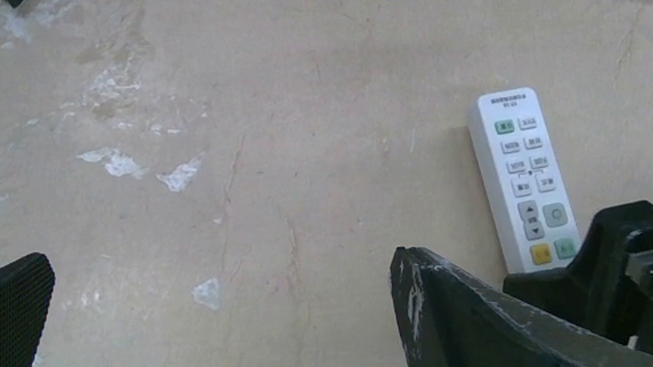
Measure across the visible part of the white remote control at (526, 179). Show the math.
True span ≈ 3.9 cm
Endpoints: (487, 191), (558, 170)
Span in the image = √((558 - 487)² + (191 - 170)²) = 74 px
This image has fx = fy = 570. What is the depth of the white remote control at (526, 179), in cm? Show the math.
Distance from the camera = focal length × true span / span in the image = 570 × 3.9 / 74 = 30.0 cm
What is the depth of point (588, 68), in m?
0.361
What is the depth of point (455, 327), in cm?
11.9
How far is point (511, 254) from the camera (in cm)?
31.1
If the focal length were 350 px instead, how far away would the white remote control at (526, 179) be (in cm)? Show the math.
Distance from the camera = focal length × true span / span in the image = 350 × 3.9 / 74 = 18.4 cm
